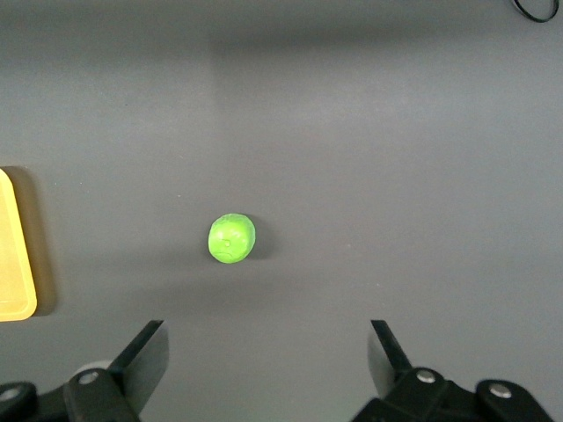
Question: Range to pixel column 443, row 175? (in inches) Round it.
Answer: 22 inches

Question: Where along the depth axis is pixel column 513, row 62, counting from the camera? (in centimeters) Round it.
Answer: 52 centimeters

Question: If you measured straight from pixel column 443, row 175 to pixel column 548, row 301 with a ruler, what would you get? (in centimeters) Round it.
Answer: 30 centimeters

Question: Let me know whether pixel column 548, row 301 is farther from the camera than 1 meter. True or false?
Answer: false

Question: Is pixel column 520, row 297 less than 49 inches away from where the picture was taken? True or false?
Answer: true

